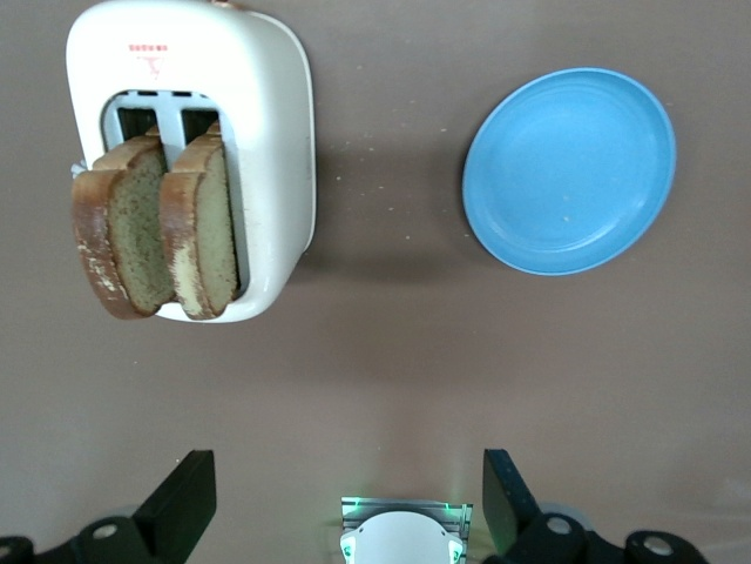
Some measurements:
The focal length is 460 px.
the slice at (115,194) distance (gripper tips): 20.3 centimetres.
the blue plate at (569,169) distance (gripper tips): 39.1 centimetres.
